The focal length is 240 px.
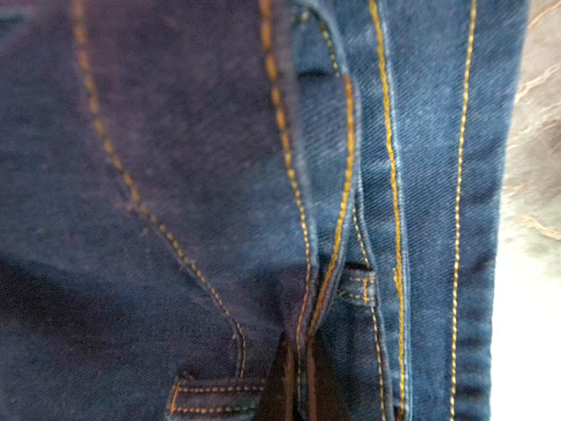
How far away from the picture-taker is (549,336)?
0.299 feet

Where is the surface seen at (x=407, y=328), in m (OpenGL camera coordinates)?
(0.055, -0.048, -0.098)

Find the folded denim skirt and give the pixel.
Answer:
[183,182]

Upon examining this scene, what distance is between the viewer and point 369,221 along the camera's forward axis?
0.306 feet

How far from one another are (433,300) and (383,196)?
0.164ft

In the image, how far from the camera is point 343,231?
88 mm

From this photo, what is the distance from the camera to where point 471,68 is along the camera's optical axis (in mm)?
84

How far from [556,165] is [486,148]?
0.028 metres

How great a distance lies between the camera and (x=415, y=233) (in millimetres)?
95

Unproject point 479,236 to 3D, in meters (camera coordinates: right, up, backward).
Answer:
(0.084, -0.010, -0.093)

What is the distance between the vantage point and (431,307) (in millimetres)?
99

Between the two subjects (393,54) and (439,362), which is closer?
(393,54)

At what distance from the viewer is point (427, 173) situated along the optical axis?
9.0cm

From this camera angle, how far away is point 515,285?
0.303ft

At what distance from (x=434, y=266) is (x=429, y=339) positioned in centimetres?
3.2

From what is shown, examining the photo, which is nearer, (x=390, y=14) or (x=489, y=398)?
(x=390, y=14)
